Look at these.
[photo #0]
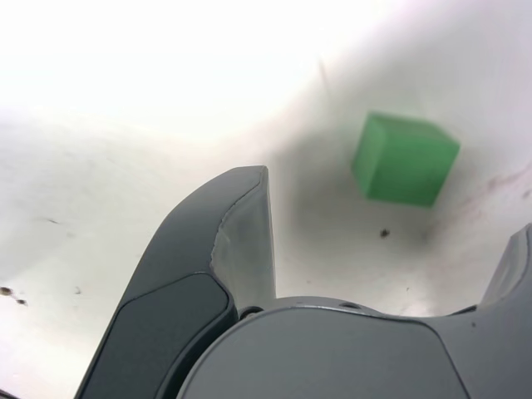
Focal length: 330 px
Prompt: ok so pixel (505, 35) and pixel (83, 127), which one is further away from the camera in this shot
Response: pixel (83, 127)

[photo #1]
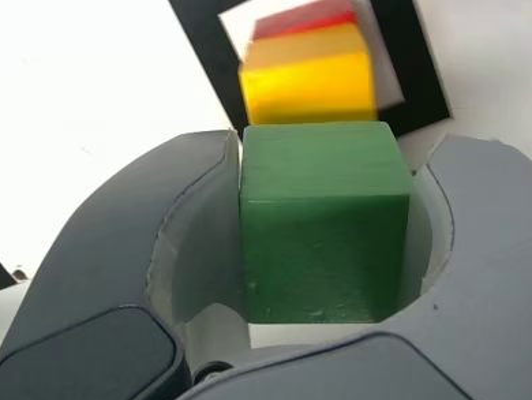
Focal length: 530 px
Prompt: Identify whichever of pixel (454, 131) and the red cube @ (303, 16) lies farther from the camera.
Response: pixel (454, 131)

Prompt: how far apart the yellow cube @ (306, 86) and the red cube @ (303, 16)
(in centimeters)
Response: 6.0

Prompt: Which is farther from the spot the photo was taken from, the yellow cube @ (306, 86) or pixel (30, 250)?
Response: pixel (30, 250)

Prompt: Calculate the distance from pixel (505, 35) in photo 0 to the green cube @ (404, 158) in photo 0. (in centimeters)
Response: 8.6

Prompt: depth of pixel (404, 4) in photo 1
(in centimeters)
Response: 23.0

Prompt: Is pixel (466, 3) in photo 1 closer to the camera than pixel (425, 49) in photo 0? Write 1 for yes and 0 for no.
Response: 0

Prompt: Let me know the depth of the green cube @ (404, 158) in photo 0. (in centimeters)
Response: 17.3

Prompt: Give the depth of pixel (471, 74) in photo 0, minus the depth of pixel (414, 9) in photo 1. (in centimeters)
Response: -4.7

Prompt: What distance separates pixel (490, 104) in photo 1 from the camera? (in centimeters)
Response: 25.1

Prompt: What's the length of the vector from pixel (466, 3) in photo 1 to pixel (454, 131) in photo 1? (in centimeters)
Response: 5.9

